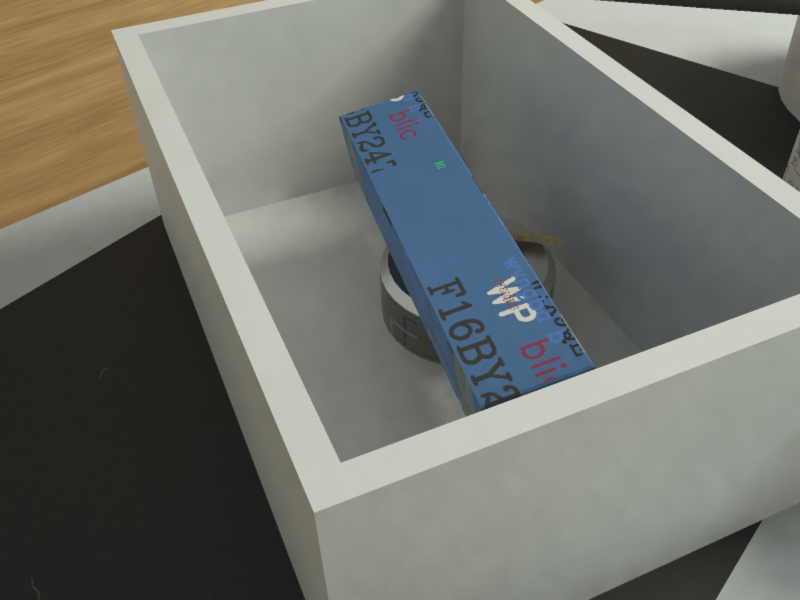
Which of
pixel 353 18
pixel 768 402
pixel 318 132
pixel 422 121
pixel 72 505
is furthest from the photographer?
pixel 318 132

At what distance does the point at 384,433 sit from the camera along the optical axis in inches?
14.29

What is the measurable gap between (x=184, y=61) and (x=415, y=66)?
132 millimetres

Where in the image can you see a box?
[458, 259]

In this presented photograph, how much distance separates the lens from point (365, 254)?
0.455m

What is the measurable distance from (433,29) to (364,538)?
1.080 ft

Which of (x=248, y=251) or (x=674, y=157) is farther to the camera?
(x=248, y=251)

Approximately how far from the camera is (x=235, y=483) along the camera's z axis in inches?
13.73

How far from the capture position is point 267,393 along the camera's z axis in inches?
8.94

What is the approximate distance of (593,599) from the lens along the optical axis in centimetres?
30.7

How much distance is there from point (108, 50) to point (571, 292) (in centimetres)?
58.5

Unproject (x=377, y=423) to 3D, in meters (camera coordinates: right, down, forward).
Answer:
(-0.010, 0.055, 0.367)

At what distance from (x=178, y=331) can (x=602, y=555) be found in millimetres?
237

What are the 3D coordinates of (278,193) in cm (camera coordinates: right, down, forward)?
(-7.2, -6.3, 48.9)

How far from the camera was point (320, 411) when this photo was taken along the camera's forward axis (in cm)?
37.3

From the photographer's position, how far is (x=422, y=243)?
1.095 ft

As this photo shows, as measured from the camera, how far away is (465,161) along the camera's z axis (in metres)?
0.521

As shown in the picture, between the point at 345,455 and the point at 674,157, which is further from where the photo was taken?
the point at 345,455
